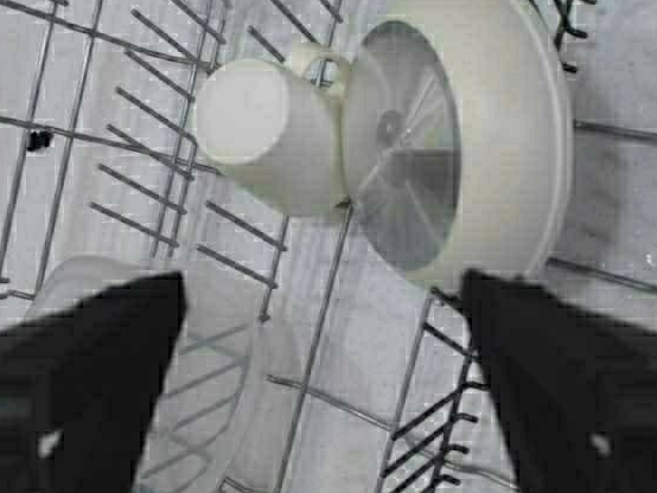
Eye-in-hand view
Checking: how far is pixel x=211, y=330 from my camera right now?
46.6 centimeters.
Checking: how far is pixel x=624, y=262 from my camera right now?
39.7 centimeters.
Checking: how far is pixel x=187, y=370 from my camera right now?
44.5 centimeters.
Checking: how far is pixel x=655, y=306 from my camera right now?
38.6 centimeters.
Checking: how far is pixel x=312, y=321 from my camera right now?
51.0 centimeters.
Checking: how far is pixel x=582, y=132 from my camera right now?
41.7 centimeters.
